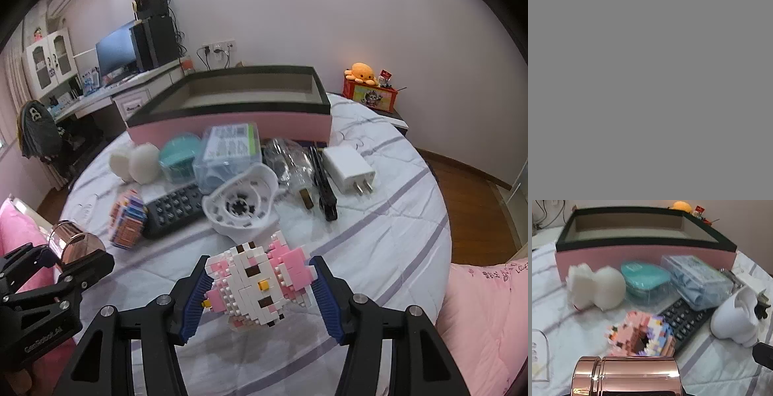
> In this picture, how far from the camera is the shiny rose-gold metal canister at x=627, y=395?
2.9 inches
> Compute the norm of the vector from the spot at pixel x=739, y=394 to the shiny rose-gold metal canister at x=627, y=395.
4.9 inches
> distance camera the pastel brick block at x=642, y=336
5.8 inches
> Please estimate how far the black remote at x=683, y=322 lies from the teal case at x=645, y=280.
2.5 inches
